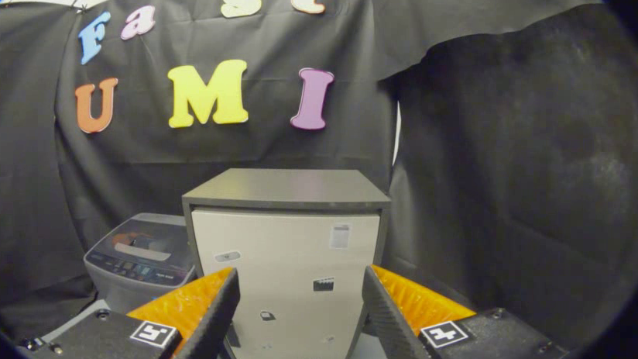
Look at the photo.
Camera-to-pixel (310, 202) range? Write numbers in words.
Forty-three centimetres.
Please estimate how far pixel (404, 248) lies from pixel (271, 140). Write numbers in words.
Seventy-six centimetres.
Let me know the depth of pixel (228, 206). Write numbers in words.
Forty-three centimetres.
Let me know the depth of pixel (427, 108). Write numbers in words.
Seventy-six centimetres.
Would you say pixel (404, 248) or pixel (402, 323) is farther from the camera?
Pixel (404, 248).
